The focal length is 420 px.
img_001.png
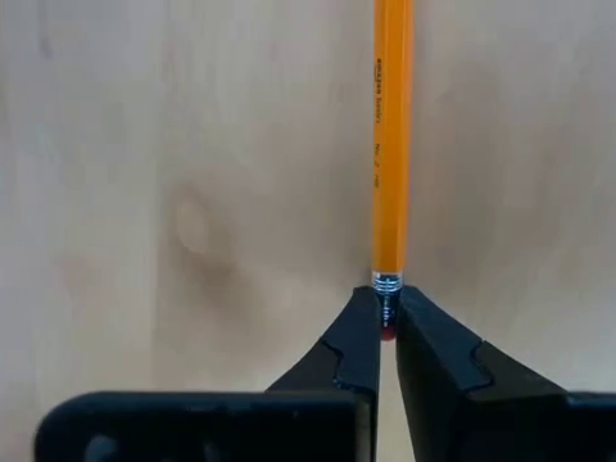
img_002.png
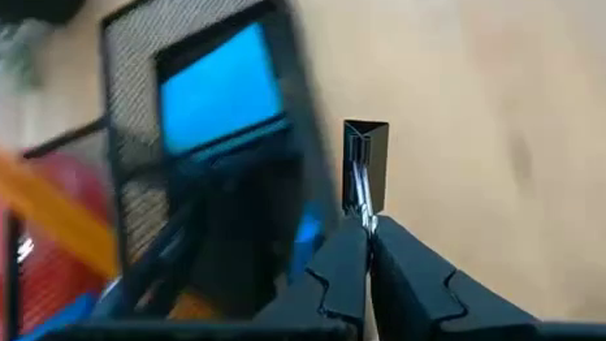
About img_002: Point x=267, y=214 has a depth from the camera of 23.2 cm.
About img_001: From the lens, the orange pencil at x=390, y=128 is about 8.8 cm away.
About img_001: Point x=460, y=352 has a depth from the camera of 6.7 cm.
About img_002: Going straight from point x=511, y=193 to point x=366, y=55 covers 10.6 cm.
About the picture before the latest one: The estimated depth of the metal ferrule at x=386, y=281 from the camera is 10.0 cm.
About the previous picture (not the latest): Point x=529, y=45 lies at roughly 8.2 cm from the camera.
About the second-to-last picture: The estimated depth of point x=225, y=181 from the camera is 10.9 cm.
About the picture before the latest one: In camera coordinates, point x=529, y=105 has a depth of 8.5 cm.
